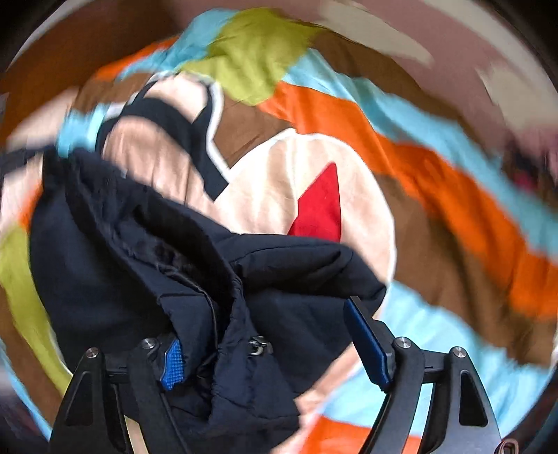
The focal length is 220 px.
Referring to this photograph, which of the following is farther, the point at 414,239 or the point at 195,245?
the point at 414,239

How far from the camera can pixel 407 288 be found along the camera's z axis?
9.94 inches

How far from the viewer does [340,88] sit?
0.35m

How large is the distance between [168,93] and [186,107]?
74mm

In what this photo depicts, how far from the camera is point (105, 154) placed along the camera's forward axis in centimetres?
27.9

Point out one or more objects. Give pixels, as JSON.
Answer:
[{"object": "jacket", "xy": [195, 265]}]

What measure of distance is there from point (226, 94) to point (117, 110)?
0.813ft

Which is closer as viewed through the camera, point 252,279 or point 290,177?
point 252,279

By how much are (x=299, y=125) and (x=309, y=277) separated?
0.948 feet

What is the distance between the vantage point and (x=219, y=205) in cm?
27.5

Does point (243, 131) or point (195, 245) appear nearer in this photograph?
point (195, 245)

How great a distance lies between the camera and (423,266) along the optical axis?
270 mm

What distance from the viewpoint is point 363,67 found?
372mm

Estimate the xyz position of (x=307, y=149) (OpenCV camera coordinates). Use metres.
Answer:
(0.051, -0.150, 0.324)

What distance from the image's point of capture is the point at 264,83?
35.7 centimetres

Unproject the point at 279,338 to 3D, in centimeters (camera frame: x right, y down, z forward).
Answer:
(0.3, 8.0, 16.8)

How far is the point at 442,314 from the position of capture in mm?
244

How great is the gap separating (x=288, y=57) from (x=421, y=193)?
0.43 meters
